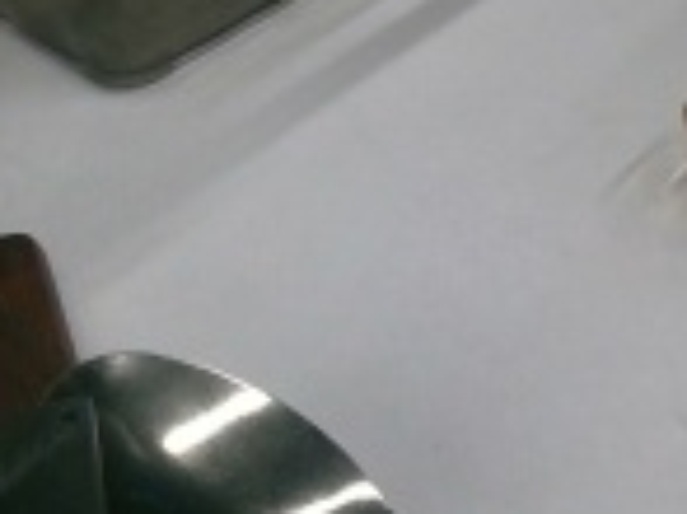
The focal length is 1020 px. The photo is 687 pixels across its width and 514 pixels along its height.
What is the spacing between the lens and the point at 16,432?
0.262 feet

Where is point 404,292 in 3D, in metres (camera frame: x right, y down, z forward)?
(0.011, 0.006, 0.184)

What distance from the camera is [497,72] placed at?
0.758ft

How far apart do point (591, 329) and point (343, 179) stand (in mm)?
59

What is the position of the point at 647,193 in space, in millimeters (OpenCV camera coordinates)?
(62, -13, 203)

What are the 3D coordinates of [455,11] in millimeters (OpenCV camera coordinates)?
(28, -58, 247)

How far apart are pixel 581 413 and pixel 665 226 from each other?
0.169 ft

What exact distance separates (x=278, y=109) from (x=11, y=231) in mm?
59

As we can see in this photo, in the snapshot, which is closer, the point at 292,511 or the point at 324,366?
the point at 292,511

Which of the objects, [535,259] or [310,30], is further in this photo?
[310,30]

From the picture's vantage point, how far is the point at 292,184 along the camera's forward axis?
20.4 cm

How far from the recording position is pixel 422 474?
0.514 ft

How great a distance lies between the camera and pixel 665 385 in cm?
16.9

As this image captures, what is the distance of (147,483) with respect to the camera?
138mm

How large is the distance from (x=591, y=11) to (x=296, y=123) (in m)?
0.08

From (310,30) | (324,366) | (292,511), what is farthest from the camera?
(310,30)

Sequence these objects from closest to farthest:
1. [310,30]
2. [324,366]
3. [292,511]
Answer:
[292,511] → [324,366] → [310,30]

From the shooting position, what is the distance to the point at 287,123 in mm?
217

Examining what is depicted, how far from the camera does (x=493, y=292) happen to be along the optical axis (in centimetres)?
18.4

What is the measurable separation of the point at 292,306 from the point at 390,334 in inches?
0.71

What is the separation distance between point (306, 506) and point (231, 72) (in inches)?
4.51

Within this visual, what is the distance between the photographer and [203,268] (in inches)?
7.41
